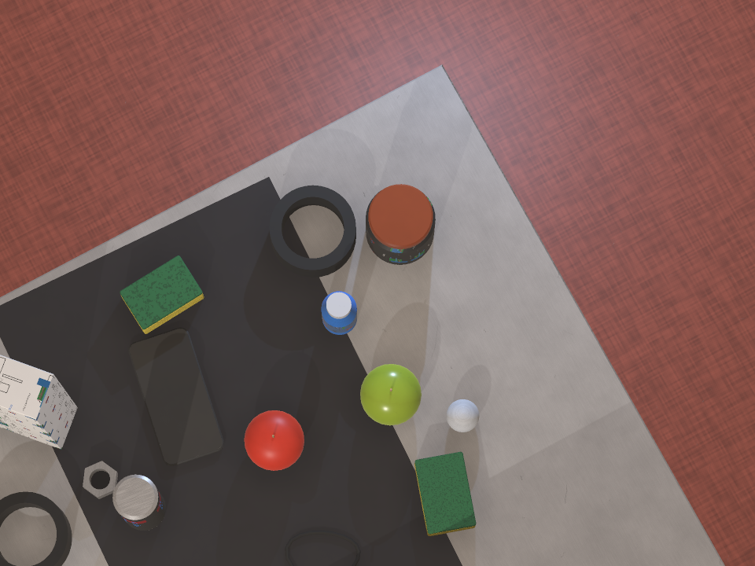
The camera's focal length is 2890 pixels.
distance from camera to the bottle @ x=339, y=313 (feet) ... 11
depth to the sponge @ x=445, y=494 (feet) ... 11
the spot at pixel x=4, y=287 or the jar @ x=399, y=224 farther away ... spot at pixel x=4, y=287
estimated 3D distance, the jar @ x=399, y=224 to the sponge @ x=445, y=494 (feet) ... 1
line length the spot at pixel x=296, y=132 to the spot at pixel x=222, y=446 (feet) ... 3
camera depth of the spot at pixel x=579, y=410 (feet) ... 12
d(the spot at pixel x=391, y=376, the spot at pixel x=260, y=154) (feet) ... 3
camera range to the nut @ x=90, y=474 (feet) ... 11
